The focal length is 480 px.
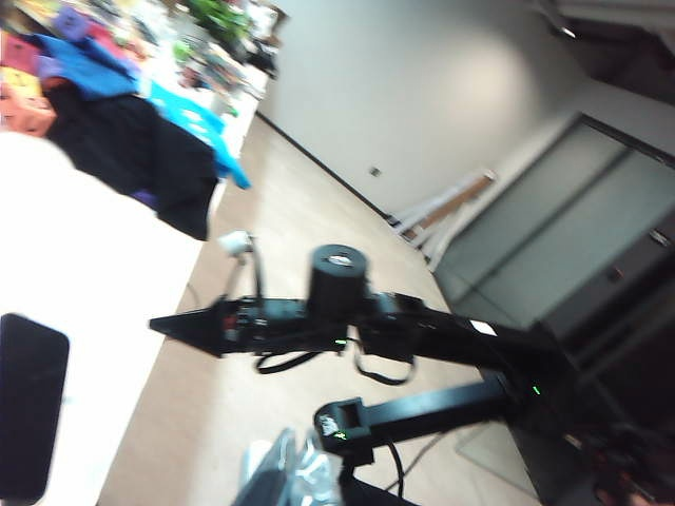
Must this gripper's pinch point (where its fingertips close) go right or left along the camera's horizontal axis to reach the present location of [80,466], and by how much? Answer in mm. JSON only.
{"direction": "left", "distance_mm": 258}

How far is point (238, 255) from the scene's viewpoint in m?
0.517

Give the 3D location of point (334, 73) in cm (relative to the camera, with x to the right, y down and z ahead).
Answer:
(-11.2, -173.3, 459.0)

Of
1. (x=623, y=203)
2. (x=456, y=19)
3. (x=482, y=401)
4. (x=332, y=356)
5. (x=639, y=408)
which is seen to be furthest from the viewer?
(x=456, y=19)

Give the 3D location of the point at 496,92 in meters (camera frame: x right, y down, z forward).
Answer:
(1.474, -1.598, 4.736)

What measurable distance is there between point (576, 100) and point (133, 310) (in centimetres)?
513.3

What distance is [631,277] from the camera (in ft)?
10.744

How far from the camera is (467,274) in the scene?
470.1 cm

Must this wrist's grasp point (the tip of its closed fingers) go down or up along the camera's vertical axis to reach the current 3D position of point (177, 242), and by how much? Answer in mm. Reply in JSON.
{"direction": "up", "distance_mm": 59}

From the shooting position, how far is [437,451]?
2.555 meters

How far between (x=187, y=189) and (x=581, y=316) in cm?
322.4

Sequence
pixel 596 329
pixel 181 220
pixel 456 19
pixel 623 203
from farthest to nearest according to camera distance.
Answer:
pixel 456 19 → pixel 623 203 → pixel 596 329 → pixel 181 220

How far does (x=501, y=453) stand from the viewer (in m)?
3.080

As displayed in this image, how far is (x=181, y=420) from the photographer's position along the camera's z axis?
1583mm

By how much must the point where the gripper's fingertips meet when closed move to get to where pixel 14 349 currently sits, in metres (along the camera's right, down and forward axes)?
(-0.301, 0.051, 0.354)

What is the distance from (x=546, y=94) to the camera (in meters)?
4.777

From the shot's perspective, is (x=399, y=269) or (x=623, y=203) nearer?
(x=623, y=203)

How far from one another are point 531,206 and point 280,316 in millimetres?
4455

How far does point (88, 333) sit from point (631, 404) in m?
3.192

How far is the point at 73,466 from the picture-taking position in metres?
0.478

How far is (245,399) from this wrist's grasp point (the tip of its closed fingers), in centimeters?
188.4

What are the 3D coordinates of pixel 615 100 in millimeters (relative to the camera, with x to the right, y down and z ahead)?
(2464, -1410, 4412)

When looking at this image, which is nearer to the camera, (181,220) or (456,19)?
(181,220)

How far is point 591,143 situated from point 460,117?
1.228 metres

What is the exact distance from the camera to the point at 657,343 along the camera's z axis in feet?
9.492

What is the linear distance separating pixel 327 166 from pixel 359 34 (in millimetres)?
1292

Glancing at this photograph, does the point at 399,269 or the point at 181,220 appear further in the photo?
the point at 399,269
